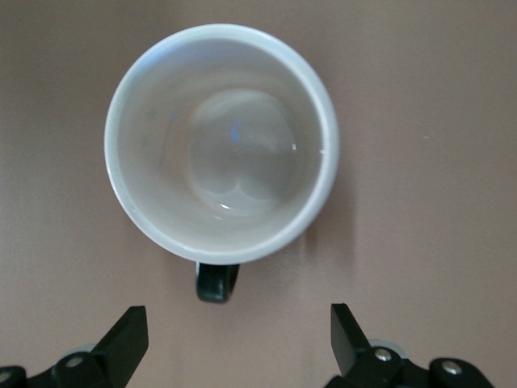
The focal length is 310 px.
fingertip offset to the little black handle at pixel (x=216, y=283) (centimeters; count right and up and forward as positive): -1.0, 1.9, -1.1
